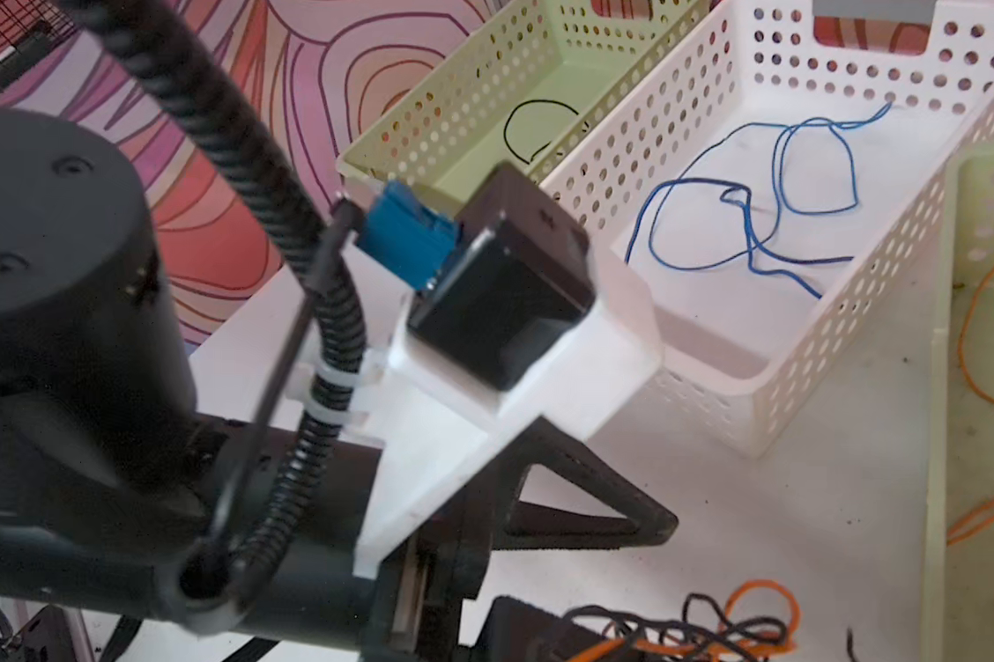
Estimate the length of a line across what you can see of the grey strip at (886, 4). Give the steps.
Actual size: about 7.6 cm
Opposite edges: (813, 0), (935, 8)
Size in the image = sqrt((935 - 813)^2 + (8 - 0)^2) = 122 px
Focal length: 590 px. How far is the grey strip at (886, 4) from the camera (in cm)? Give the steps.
Depth = focal length * actual size / size in the image = 590 * 7.6 / 122 = 36.8 cm
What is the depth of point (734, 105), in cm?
49.5
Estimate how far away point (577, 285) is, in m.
0.107
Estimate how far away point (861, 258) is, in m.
0.285
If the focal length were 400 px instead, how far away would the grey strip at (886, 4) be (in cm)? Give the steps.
Depth = focal length * actual size / size in the image = 400 * 7.6 / 122 = 24.9 cm
